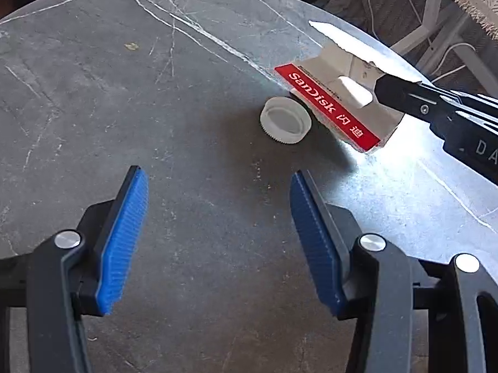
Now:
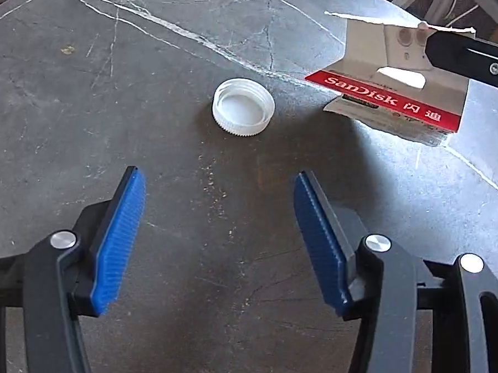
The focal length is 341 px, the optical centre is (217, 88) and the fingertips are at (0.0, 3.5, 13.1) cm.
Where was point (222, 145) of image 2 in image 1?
[267, 148]
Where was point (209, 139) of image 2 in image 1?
[255, 141]
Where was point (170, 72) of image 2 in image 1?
[222, 82]
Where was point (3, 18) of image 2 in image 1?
[63, 4]
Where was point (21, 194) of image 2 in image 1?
[92, 166]
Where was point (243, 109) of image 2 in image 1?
[285, 121]
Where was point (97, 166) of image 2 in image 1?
[164, 150]
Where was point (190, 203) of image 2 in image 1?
[242, 191]
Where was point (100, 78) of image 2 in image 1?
[163, 76]
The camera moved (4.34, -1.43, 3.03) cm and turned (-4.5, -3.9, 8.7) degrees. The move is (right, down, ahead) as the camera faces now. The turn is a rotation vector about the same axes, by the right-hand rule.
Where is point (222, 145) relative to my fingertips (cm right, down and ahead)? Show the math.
Same point in image 1: (267, 148)
Lens distortion: small
Corrected for the turn = (267, 148) rotated by (4.5, 3.9, -8.7) degrees = (297, 111)
Shift in x = 297 - 222 = 75 px
Pixels from centre = 297 - 217 = 80 px
Depth = (focal length * move right - pixels from centre * move ahead) / shift = (341 * 4.34 - 80 * 3.03) / 75 = (1479.94 - 242.4) / 75 = 1237.54 / 75 = 16.5 cm
Right of the camera = (x - centre x) * depth / focal length = (222 - 217) * 16.5 / 341 = 0.2 cm
Down from the camera = (y - centre y) * depth / focal length = (145 - 88) * 16.5 / 341 = 2.8 cm
From the fingertips = (right, down, depth) - fingertips = (0.2, 2.8, 16.5) - (0.0, 3.5, 13.1) = (0.2, -0.7, 3.4) cm
Between the fingers? no
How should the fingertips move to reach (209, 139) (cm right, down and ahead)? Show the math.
Same point in image 1: (255, 141)
Lens distortion: small
Corrected for the turn = (255, 141) rotated by (4.5, 3.9, -8.7) degrees = (284, 106)
Shift in x = 284 - 209 = 75 px
Pixels from centre = 284 - 217 = 67 px
Depth = (focal length * move right - pixels from centre * move ahead) / shift = (341 * 4.34 - 67 * 3.03) / 75 = (1479.94 - 203.01) / 75 = 1276.93 / 75 = 17.0 cm
Right of the camera = (x - centre x) * depth / focal length = (209 - 217) * 17.0 / 341 = -0.4 cm
Down from the camera = (y - centre y) * depth / focal length = (139 - 88) * 17.0 / 341 = 2.5 cm
From the fingertips = (right, down, depth) - fingertips = (-0.4, 2.5, 17.0) - (0.0, 3.5, 13.1) = (-0.4, -1.0, 3.9) cm
Between the fingers? no
